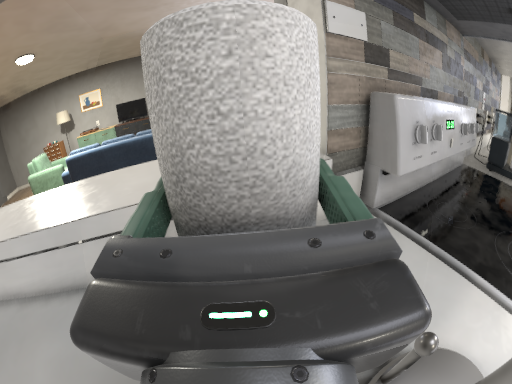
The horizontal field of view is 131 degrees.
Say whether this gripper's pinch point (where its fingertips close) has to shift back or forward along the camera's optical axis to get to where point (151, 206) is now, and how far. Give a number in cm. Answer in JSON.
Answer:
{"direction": "back", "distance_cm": 4.4}

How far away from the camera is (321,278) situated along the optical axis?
0.058 meters

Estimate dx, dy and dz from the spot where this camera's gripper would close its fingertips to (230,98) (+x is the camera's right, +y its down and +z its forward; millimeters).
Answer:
(0, -21, -89)

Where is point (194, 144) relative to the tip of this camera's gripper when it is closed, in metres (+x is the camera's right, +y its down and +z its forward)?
(-0.015, -0.006, -0.080)

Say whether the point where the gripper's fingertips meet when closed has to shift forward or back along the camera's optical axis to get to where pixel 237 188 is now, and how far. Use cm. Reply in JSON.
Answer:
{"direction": "back", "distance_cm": 7.4}

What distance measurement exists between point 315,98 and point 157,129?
7.3 centimetres

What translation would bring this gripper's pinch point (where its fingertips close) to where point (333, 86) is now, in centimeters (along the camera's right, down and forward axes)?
(15.8, -19.1, 21.9)

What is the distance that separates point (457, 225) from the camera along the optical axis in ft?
1.243

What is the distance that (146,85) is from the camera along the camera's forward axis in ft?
0.285

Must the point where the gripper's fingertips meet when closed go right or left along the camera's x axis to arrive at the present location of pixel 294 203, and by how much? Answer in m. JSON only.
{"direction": "right", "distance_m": 0.027}

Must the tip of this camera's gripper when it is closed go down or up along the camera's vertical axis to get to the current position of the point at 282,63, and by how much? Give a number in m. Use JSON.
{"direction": "up", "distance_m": 0.036}

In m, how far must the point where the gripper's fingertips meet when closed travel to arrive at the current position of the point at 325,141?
0.320

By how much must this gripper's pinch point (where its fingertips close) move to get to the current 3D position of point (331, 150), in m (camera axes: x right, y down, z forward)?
(0.165, -0.073, 0.277)

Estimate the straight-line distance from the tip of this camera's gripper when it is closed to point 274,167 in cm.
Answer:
7.5

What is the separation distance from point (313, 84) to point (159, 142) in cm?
7.4

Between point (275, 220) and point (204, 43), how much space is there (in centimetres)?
7.8

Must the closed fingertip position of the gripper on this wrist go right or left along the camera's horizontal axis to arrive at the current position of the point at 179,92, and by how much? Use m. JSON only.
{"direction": "left", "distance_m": 0.019}

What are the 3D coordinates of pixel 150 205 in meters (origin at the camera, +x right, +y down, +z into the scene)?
(-0.060, 0.008, 0.119)

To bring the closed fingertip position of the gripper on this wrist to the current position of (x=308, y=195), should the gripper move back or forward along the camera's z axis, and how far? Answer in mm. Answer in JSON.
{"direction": "back", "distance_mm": 52}

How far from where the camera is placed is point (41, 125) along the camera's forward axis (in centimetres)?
363.4
